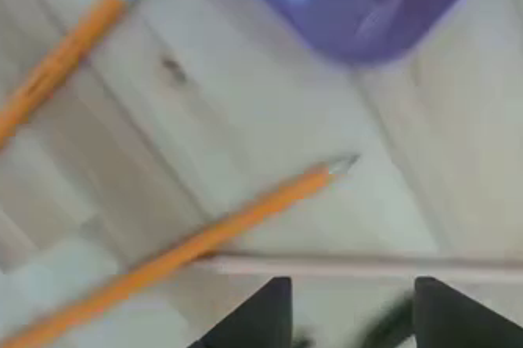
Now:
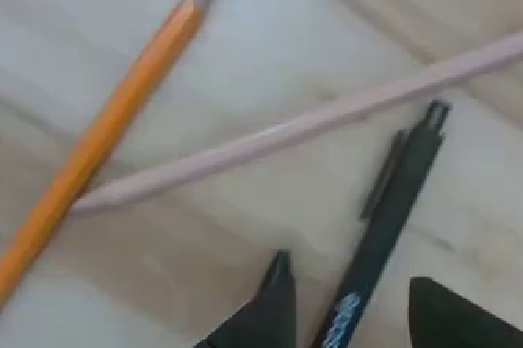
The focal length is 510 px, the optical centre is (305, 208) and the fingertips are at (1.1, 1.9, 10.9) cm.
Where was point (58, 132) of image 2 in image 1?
[204, 213]
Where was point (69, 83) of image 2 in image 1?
[226, 184]
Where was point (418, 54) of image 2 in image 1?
[451, 256]
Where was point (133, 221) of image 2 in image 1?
[226, 285]
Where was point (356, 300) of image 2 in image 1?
out of view
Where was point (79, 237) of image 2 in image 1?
[186, 281]
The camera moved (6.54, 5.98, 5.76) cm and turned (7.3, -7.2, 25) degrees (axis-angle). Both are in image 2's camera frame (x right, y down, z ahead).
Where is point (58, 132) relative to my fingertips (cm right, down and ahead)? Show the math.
Match in image 1: (204, 213)
Lens distortion: small
With the camera's turn undone = (204, 213) rotated by (-7.3, 7.2, -25) degrees = (292, 304)
Disparity in x = 292 - 58 = 234 px
Pixels from centre = 292 - 305 = -13 px
Depth = (focal length × move right - pixels from centre × move ahead) / disparity = (510 × 6.54 - (-13) × 5.76) / 234 = (3335.4 - (-74.88)) / 234 = 3410.28 / 234 = 14.6 cm
Right of the camera = (x - centre x) × depth / focal length = (58 - 305) × 14.6 / 510 = -7.1 cm
Down from the camera = (y - centre y) × depth / focal length = (132 - 208) × 14.6 / 510 = -2.2 cm
From the fingertips = (right, down, depth) - fingertips = (-7.1, -2.2, 14.6) - (1.1, 1.9, 10.9) = (-8.2, -4.1, 3.7) cm
Between the fingers? no
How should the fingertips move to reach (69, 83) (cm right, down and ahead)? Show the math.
Match in image 1: (226, 184)
Lens distortion: small
With the camera's turn undone = (226, 184) rotated by (-7.3, 7.2, -25) degrees = (300, 269)
Disparity in x = 300 - 69 = 231 px
Pixels from centre = 300 - 305 = -5 px
Depth = (focal length × move right - pixels from centre × move ahead) / disparity = (510 × 6.54 - (-5) × 5.76) / 231 = (3335.4 - (-28.8)) / 231 = 3364.2 / 231 = 14.6 cm
Right of the camera = (x - centre x) × depth / focal length = (69 - 305) × 14.6 / 510 = -6.8 cm
Down from the camera = (y - centre y) × depth / focal length = (83 - 208) × 14.6 / 510 = -3.6 cm
From the fingertips = (right, down, depth) - fingertips = (-6.8, -3.6, 14.6) - (1.1, 1.9, 10.9) = (-7.9, -5.5, 3.7) cm
Between the fingers? no
